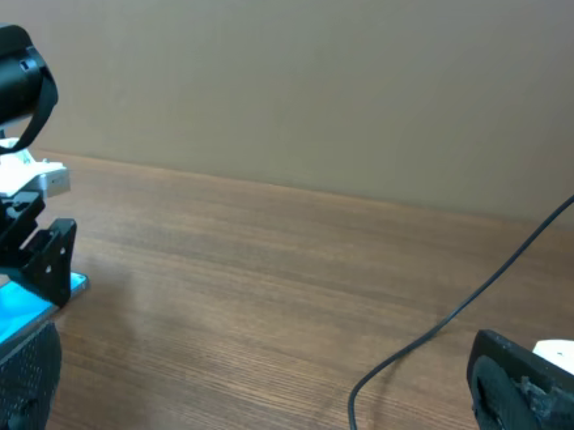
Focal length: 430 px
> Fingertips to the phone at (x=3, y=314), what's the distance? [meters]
around 0.355 m
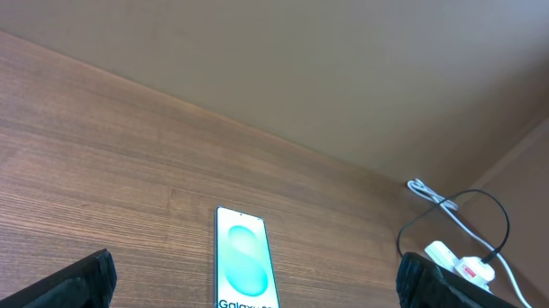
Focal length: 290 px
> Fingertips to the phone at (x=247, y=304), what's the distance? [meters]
around 0.214 m
